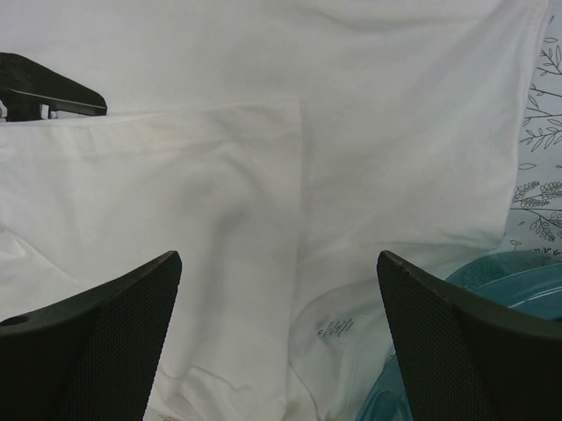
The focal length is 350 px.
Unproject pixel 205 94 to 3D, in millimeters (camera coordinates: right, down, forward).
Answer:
(-42, -67, 191)

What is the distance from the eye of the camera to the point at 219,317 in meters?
0.236

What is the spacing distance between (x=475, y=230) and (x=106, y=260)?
0.768 ft

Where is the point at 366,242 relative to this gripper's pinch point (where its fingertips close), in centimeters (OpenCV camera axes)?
(5.3, -0.2, 5.8)

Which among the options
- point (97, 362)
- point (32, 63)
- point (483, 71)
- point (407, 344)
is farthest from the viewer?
point (32, 63)

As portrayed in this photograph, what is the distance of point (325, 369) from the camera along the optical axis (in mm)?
240

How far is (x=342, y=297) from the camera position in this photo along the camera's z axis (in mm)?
221

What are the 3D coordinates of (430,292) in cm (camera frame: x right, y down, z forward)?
(4.2, 2.2, 9.6)

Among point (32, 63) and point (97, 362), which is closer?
point (97, 362)

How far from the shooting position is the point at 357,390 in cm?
24.0

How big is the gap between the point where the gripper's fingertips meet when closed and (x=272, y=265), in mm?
71

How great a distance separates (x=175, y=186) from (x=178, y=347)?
0.395ft

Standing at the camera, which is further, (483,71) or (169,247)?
(169,247)

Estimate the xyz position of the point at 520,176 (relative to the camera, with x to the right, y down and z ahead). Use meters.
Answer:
(0.130, -0.021, 0.186)

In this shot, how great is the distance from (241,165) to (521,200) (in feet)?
0.521

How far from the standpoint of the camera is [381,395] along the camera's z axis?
0.521 feet

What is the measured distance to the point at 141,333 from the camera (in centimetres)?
10.7

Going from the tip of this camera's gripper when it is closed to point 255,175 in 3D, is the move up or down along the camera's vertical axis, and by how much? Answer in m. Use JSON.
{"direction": "up", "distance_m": 0.042}

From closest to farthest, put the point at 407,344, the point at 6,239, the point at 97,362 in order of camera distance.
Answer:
the point at 97,362
the point at 407,344
the point at 6,239

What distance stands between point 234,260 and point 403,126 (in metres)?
0.127

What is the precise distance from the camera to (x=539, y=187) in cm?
18.7

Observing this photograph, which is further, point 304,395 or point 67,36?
point 304,395

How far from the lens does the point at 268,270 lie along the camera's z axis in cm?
22.1

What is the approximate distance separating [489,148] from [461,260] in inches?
2.60

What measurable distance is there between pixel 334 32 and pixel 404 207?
10.2 centimetres

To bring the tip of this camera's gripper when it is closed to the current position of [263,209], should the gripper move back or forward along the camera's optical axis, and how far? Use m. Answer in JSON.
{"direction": "forward", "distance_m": 0.059}

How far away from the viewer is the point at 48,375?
6.6 cm
